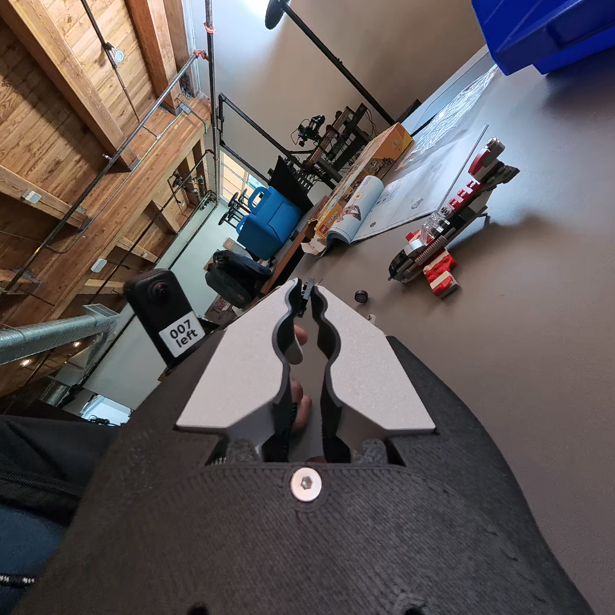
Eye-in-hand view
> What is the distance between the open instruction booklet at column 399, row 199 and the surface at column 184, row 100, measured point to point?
roughly 550.9 cm
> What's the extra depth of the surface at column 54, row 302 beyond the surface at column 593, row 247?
roughly 375.4 cm
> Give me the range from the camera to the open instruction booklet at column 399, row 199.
roughly 38.8 cm
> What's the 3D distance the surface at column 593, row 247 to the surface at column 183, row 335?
roughly 30.1 cm
